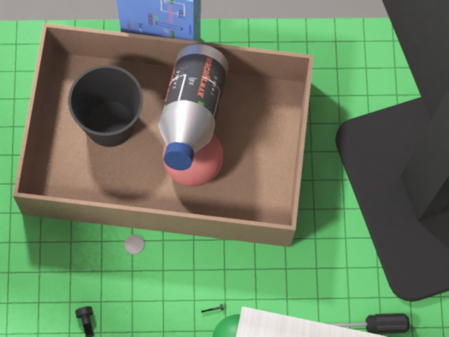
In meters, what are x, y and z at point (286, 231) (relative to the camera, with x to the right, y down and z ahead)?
(0.066, 0.066, 1.309)

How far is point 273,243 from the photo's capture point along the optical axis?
1.367 metres

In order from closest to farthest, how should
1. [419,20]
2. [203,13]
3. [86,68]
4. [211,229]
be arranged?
[419,20] < [211,229] < [86,68] < [203,13]

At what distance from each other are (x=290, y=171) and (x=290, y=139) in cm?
3.8

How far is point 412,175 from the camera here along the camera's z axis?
1.337 metres

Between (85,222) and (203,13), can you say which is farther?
(203,13)

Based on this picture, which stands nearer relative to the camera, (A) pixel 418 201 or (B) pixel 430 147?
(B) pixel 430 147

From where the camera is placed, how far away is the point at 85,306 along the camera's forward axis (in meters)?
1.329

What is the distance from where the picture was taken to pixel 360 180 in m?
1.387

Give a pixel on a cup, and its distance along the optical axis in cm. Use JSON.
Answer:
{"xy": [106, 104], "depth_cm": 141.0}

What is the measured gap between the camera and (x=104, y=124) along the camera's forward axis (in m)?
1.402

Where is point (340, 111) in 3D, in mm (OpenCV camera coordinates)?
(133, -65, 1421)

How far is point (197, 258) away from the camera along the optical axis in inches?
53.76

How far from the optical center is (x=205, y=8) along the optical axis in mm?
2326

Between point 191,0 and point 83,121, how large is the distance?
0.204 metres

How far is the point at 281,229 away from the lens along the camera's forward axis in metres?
1.306

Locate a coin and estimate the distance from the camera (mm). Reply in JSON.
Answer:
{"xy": [134, 244], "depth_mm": 1366}

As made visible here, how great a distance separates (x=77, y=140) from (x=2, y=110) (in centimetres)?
9.4

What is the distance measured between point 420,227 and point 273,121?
0.204 metres
